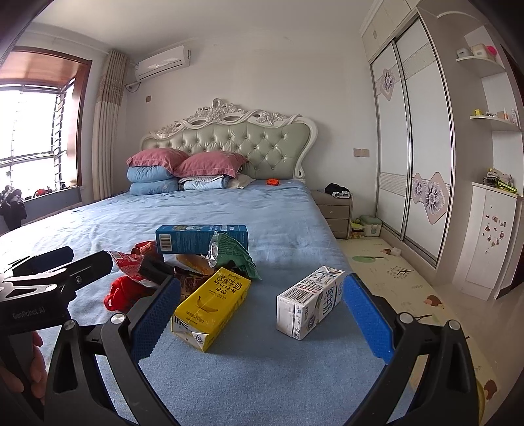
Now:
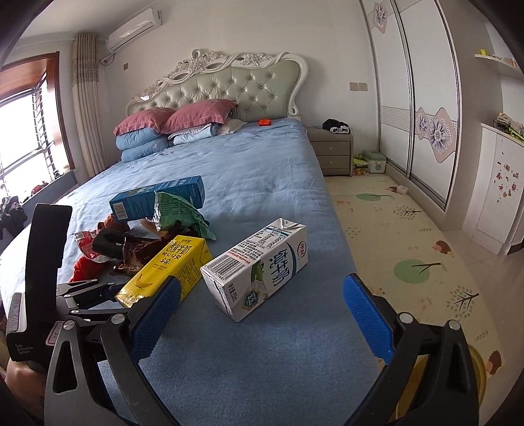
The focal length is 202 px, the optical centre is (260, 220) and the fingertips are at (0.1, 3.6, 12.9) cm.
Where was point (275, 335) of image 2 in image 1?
[330, 347]
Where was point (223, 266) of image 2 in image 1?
[297, 295]
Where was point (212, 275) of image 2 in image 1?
[291, 301]
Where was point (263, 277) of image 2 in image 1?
[319, 305]
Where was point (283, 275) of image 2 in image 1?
[328, 307]
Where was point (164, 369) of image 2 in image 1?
[242, 381]
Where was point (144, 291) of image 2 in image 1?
[212, 315]
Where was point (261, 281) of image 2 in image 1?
[318, 308]
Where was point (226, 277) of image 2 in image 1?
[303, 301]
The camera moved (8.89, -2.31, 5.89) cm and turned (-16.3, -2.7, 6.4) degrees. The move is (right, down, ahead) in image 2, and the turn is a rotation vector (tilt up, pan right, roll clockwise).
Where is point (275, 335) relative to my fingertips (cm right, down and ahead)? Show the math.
Same point in image 1: (330, 347)
Lens distortion: too large to triangulate
Depth by eye ≈ 15.4 cm
Right of the camera ≈ 1.3 cm
Down from the camera ≈ 10.0 cm
From the fingertips = (right, down, depth) − fingertips = (1.3, 10.0, 15.4) − (0.1, 3.6, 12.9) = (1.2, 6.4, 2.5) cm
Would the fingertips close on that exact spot? no
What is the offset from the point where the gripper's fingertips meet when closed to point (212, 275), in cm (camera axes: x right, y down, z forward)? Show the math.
Same point in image 1: (291, 301)
Lens distortion: small
Corrected for the turn = (291, 301) rotated by (16.3, 2.7, -6.4) degrees = (304, 236)
Parallax in x = 304 − 212 = 92 px
Pixels from centre = 304 − 260 = 44 px
Depth = (focal length × move right − pixels from centre × move ahead) / parallax = (202 × 8.89 − 44 × 5.89) / 92 = (1795.78 − 259.16) / 92 = 1536.62 / 92 = 16.7 cm
Right of the camera ≈ -4.2 cm
Down from the camera ≈ 4.8 cm
From the fingertips = (right, down, depth) − fingertips = (-4.2, 4.8, 16.7) − (0.1, 3.6, 12.9) = (-4.3, 1.2, 3.8) cm
Would the fingertips close on that exact spot? no
